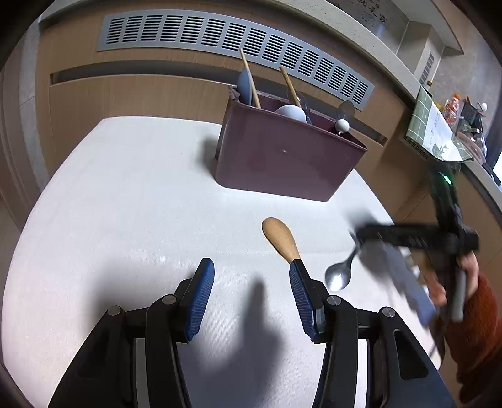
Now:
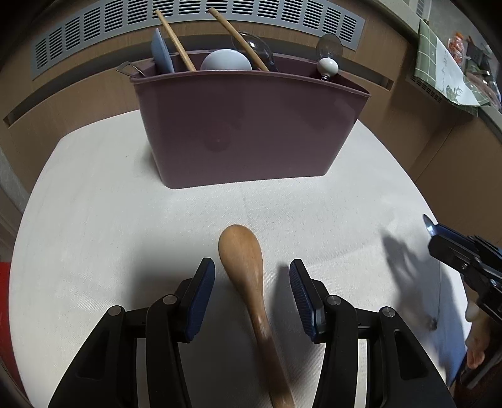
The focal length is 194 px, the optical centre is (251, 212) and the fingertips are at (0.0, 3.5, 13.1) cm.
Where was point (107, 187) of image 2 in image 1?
[166, 172]
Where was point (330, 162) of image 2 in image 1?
[331, 194]
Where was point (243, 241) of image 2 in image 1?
[279, 229]
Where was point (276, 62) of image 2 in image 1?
[310, 116]
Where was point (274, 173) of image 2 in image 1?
[295, 193]
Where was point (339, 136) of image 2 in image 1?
[340, 177]
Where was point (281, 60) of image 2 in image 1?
[312, 114]
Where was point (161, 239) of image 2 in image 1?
[218, 220]
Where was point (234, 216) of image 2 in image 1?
[269, 214]
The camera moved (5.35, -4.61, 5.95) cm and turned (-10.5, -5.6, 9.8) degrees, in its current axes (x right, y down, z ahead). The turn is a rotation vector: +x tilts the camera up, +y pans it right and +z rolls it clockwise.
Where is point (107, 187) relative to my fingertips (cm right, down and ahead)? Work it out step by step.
Match in image 1: (166, 172)
Lens distortion: too large to triangulate
Estimated depth ~ 15.9 cm
Right of the camera ~ -14.9 cm
Down from the camera ~ -2.6 cm
Offset = (right, down, depth) - fingertips = (-14.9, -2.6, 15.9) - (0.0, 3.5, 13.1) = (-14.9, -6.1, 2.8) cm
Is that point where the fingertips would close? no
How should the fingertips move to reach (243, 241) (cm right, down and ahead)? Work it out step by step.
Match in image 1: (279, 229)
Lens distortion: small
Without the rotation = (279, 229) rotated by (10.5, 5.6, -9.8) degrees = (298, 187)
Disparity in x = 298 - 243 = 55 px
Pixels from centre = 298 - 251 = 47 px
Depth = (focal length * move right - pixels from centre * move ahead) / disparity = (194 * 5.35 - 47 * 5.95) / 55 = (1037.9 - 279.65) / 55 = 758.25 / 55 = 13.8 cm
Right of the camera = (x - centre x) * depth / focal length = (243 - 251) * 13.8 / 194 = -0.6 cm
Down from the camera = (y - centre y) * depth / focal length = (241 - 212) * 13.8 / 194 = 2.1 cm
Offset = (right, down, depth) - fingertips = (-0.6, 2.1, 13.8) - (0.0, 3.5, 13.1) = (-0.6, -1.4, 0.7) cm
Is that point where the fingertips would close? maybe
